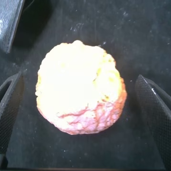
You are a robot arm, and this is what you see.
<question>If I'm looking through this camera, how far away is the knobbly round bun seen at <81, 88>? Roughly is fine.</question>
<answer>The knobbly round bun seen at <81, 88> is at a depth of 104 mm.</answer>
<question>Check whether the width of the knobbly round bun seen at <81, 88> is under 31 mm.</question>
<answer>Nope</answer>
